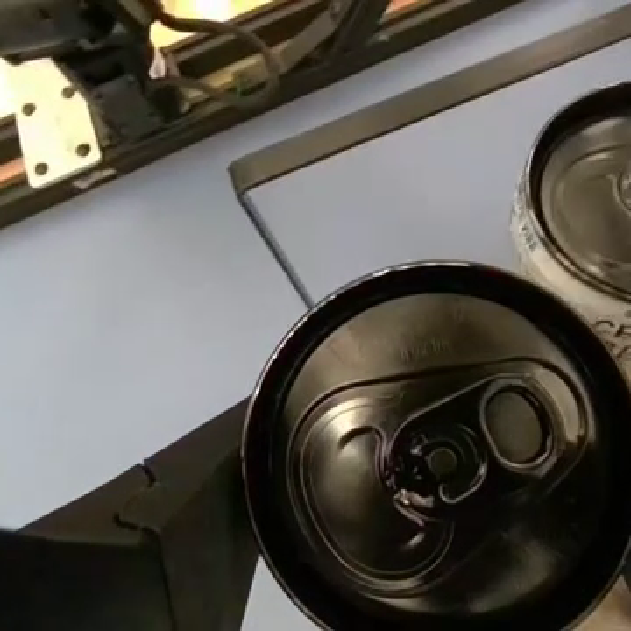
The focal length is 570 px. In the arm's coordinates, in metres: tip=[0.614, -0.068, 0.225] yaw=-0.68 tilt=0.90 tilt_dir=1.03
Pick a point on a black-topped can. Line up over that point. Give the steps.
Black-topped can: at (446, 460)
Where the gripper would land: (429, 418)
Error right in the picture ≈ 0.004 m
Error up in the picture ≈ -0.015 m
Picture right, in the arm's axes = (cos(yaw), sin(yaw)) = (cos(-0.68), sin(-0.68)) = (0.778, -0.629)
Picture up, in the arm's axes = (-sin(yaw), cos(yaw)) = (0.629, 0.778)
Move = error right × picture right + error up × picture up = 0.004 × (0.778, -0.629) + (-0.015) × (0.629, 0.778) = (-0.006, -0.014) m
Goal = tip + move = (0.614, -0.068) + (-0.006, -0.014) = (0.608, -0.082) m
Distance to move = √((-0.006)² + (-0.014)²) = 0.015 m
Lined up before the move (within 0.02 m)? 0.015 < 0.02, so yes
